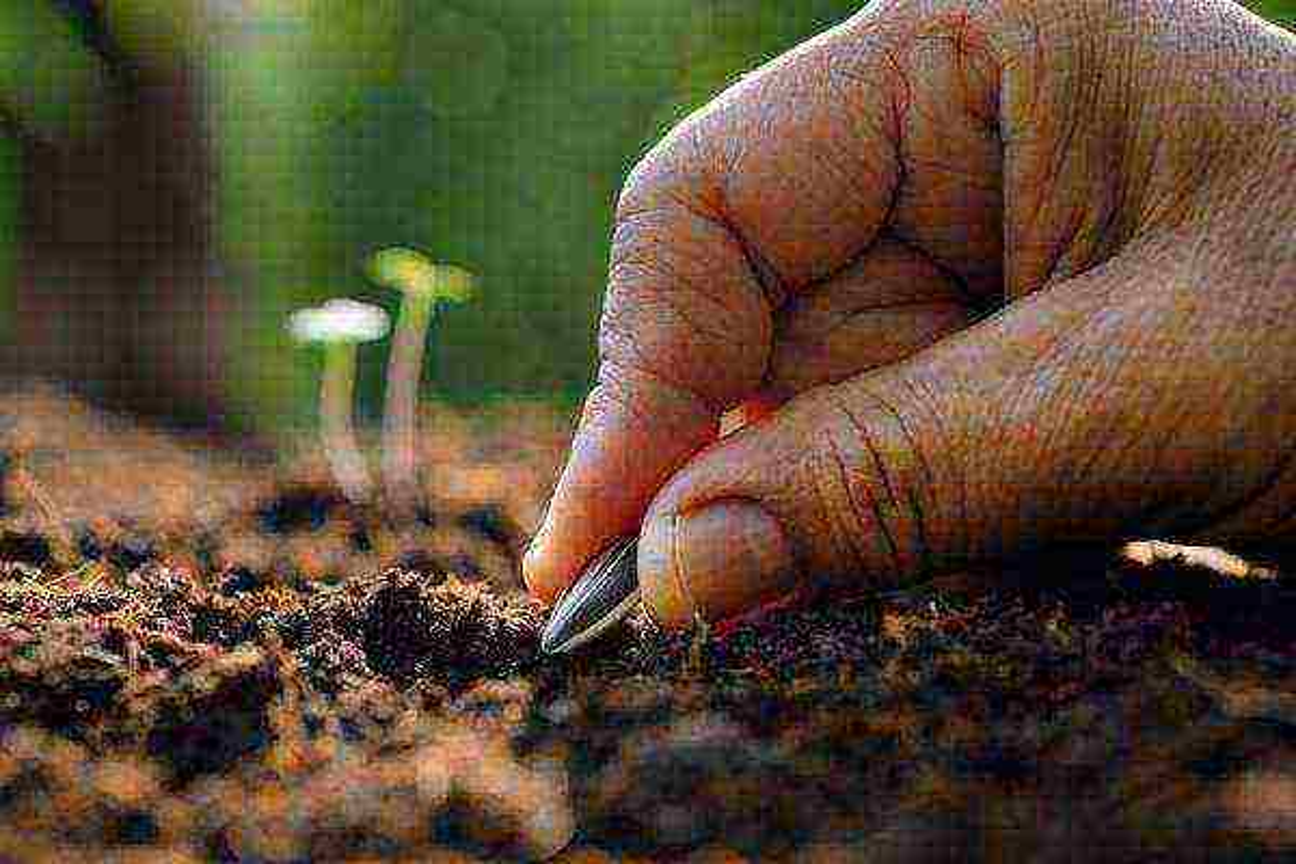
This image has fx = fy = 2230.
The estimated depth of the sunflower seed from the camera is 0.19 metres.
